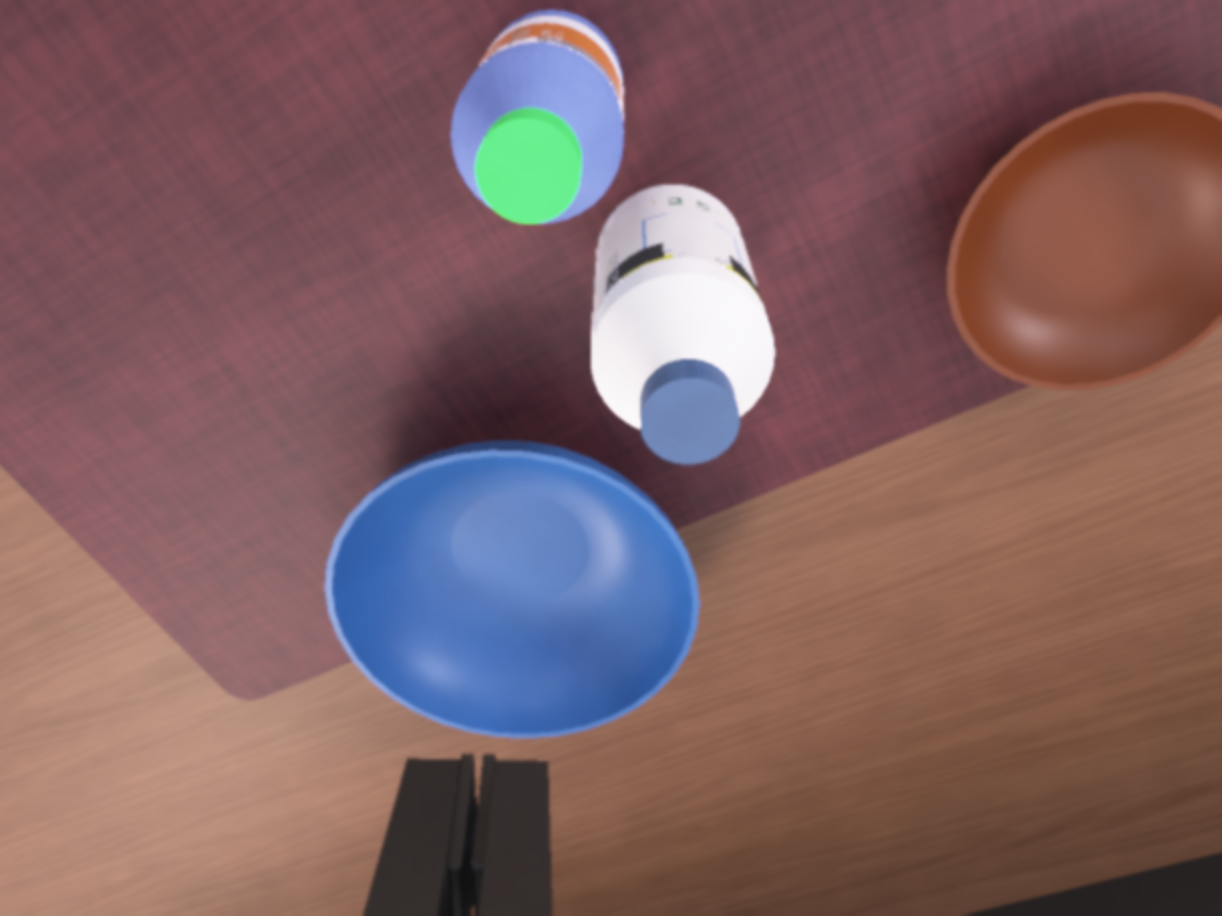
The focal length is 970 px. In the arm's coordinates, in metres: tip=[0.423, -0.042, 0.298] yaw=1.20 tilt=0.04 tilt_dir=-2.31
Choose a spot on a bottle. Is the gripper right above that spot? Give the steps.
Bottle: at (542, 119)
Where the gripper would land: (567, 209)
Gap right in the picture ≈ -0.006 m
Gap up in the picture ≈ 0.034 m
Picture right, in the arm's axes = (cos(yaw), sin(yaw)) = (cos(1.20), sin(1.20)) = (0.362, 0.932)
Picture up, in the arm's axes = (-sin(yaw), cos(yaw)) = (-0.932, 0.362)
Move = gap right × picture right + gap up × picture up = -0.006 × (0.362, 0.932) + 0.034 × (-0.932, 0.362) = (-0.034, 0.007) m
New position = tip + move = (0.423, -0.042) + (-0.034, 0.007) = (0.389, -0.035) m
Length of the move = √((-0.034)² + 0.007²) = 0.035 m
Lined up (within 0.02 m)? 0.035 ≥ 0.02, so no
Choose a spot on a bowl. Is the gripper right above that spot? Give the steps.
Bowl: at (1096, 244)
Where the gripper would land: (567, 209)
Gap right in the picture ≈ 0.212 m
Gap up in the picture ≈ -0.035 m
Picture right, in the arm's axes = (cos(yaw), sin(yaw)) = (cos(1.20), sin(1.20)) = (0.362, 0.932)
Picture up, in the arm's axes = (-sin(yaw), cos(yaw)) = (-0.932, 0.362)
Move = gap right × picture right + gap up × picture up = 0.212 × (0.362, 0.932) + (-0.035) × (-0.932, 0.362) = (0.109, 0.185) m
New position = tip + move = (0.423, -0.042) + (0.109, 0.185) = (0.532, 0.143) m
Length of the move = √(0.109² + 0.185²) = 0.215 m
Lined up (within 0.02 m)? 0.215 ≥ 0.02, so no
